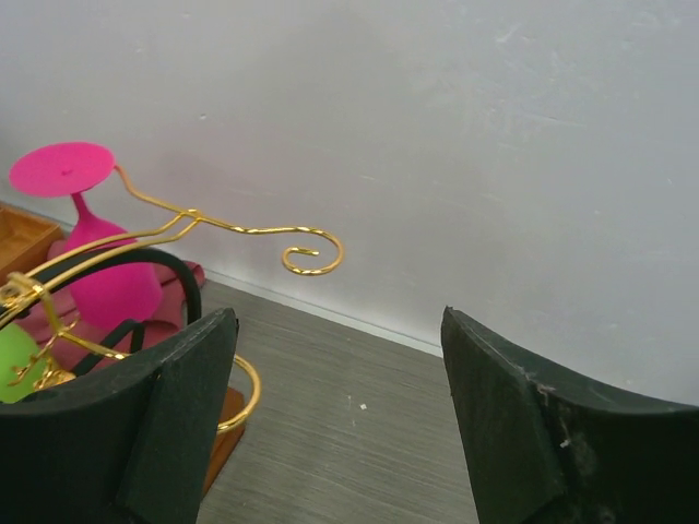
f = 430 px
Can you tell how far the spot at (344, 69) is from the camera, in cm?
Its depth is about 39.5 centimetres.

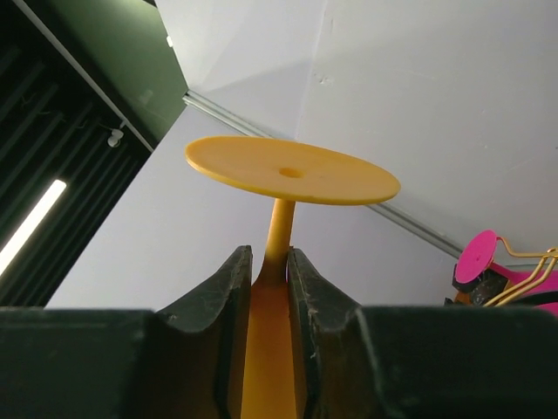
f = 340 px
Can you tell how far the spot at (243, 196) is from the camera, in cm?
Its depth is about 93.6 centimetres.

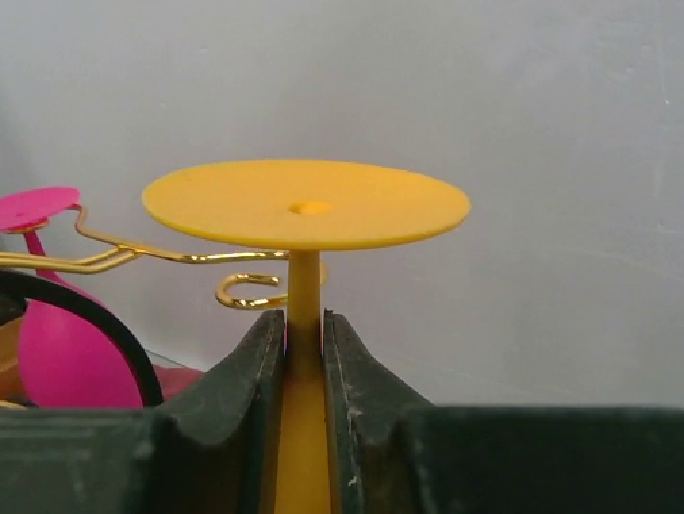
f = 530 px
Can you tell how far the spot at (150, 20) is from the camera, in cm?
Its depth is about 43.7 centimetres.

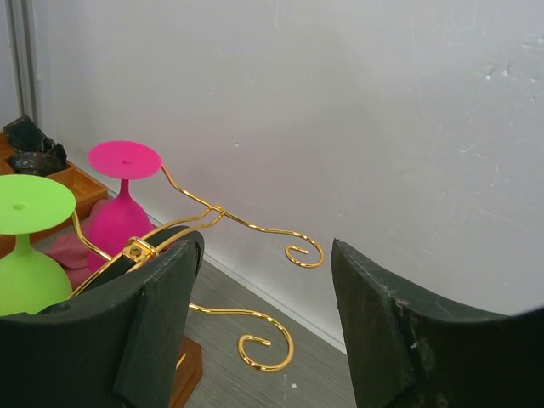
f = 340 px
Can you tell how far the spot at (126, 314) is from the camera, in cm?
Its depth is about 7.9 centimetres.

